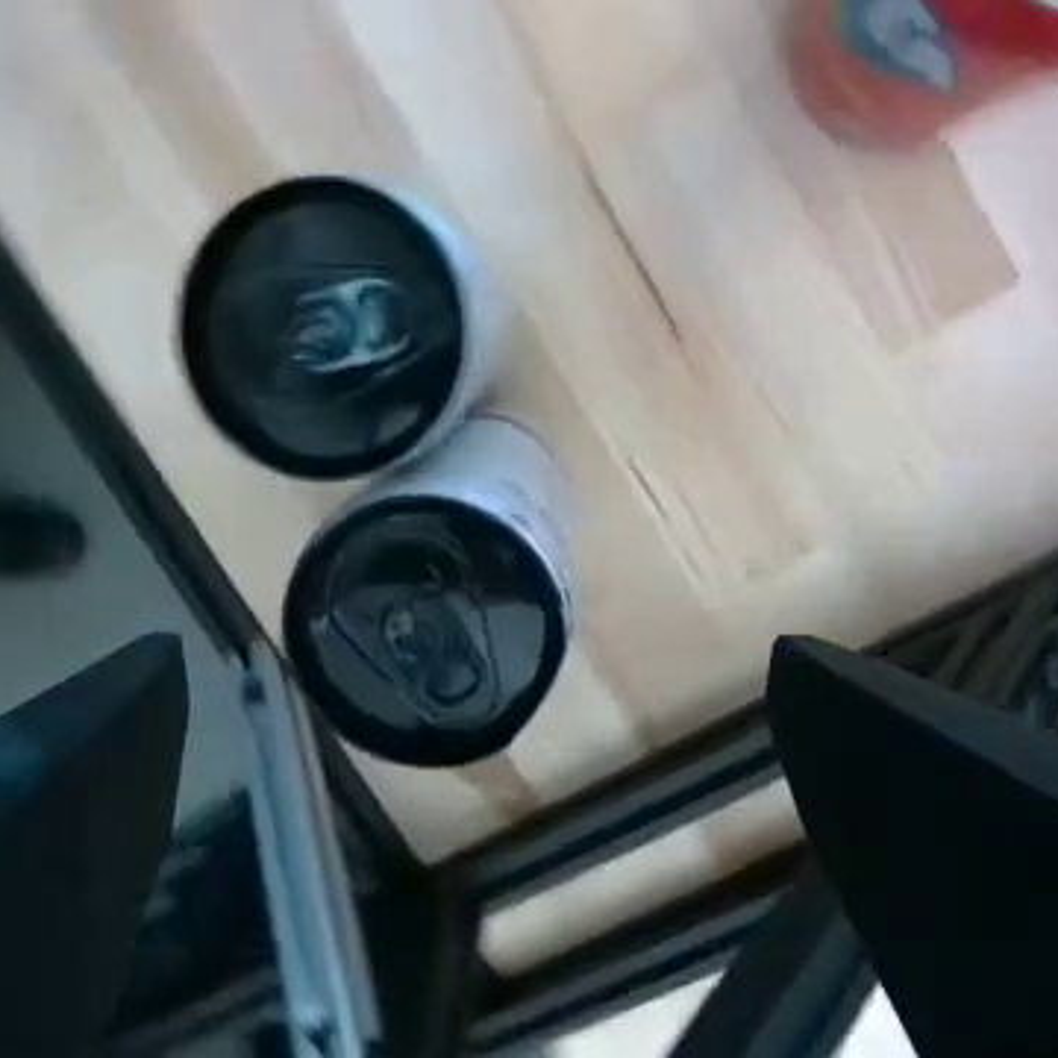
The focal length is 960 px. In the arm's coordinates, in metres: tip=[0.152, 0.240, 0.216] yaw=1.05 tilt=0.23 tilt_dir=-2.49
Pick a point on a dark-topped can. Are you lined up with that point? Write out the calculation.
Dark-topped can: at (424, 624)
Going straight down, the gripper lands at: (555, 528)
Gap right in the picture ≈ -0.022 m
Gap up in the picture ≈ -0.018 m
Picture right, in the arm's axes = (cos(yaw), sin(yaw)) = (cos(1.05), sin(1.05)) = (0.498, 0.867)
Picture up, in the arm's axes = (-sin(yaw), cos(yaw)) = (-0.867, 0.498)
Move = gap right × picture right + gap up × picture up = -0.022 × (0.498, 0.867) + (-0.018) × (-0.867, 0.498) = (0.005, -0.028) m
New position = tip + move = (0.152, 0.240) + (0.005, -0.028) = (0.157, 0.212) m
Length of the move = √(0.005² + (-0.028)²) = 0.028 m
Lined up (within 0.02 m)? 0.028 ≥ 0.02, so no
